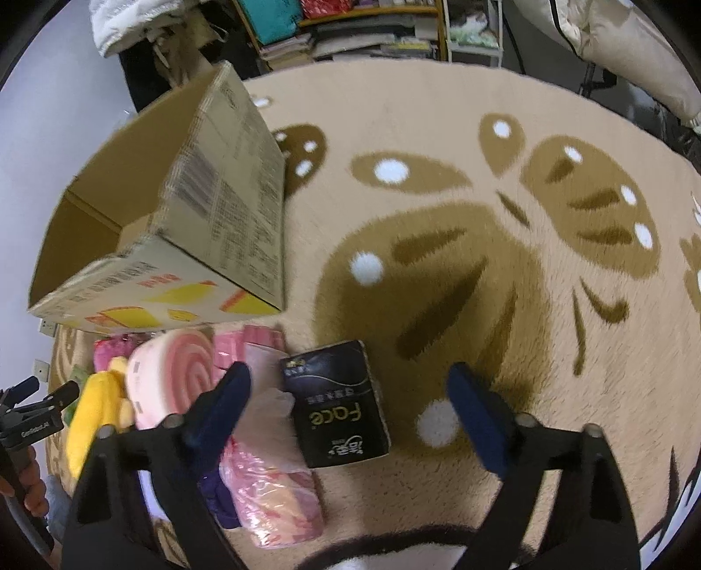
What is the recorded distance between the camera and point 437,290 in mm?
159

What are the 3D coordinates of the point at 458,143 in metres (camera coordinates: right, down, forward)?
(0.094, -0.127, 0.196)

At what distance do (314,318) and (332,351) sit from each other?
0.115ft

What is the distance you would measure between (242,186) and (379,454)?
0.160 m

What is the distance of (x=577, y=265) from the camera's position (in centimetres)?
13.9

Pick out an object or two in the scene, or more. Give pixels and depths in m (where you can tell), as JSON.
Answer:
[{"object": "pink wrapped pack", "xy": [272, 490], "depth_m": 0.112}, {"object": "pink swirl plush", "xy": [175, 376], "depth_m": 0.128}, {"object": "black tissue pack", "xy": [337, 405], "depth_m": 0.129}, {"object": "yellow plush", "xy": [94, 412]}]

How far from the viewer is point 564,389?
0.118 m

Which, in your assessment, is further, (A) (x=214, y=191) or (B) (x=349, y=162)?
(B) (x=349, y=162)

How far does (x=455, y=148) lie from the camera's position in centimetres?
19.4

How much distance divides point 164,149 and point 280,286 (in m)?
0.165

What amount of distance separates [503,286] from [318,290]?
0.118 meters

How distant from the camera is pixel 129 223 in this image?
24.7cm

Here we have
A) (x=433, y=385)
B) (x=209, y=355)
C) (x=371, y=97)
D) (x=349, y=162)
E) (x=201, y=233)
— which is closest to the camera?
(x=201, y=233)

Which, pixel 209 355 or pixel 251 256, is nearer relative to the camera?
pixel 251 256

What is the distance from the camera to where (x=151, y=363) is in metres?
0.126

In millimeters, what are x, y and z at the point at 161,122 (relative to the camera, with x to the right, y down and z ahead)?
(-148, -132, 143)

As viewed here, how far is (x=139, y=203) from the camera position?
0.721 ft

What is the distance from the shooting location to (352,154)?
211 millimetres
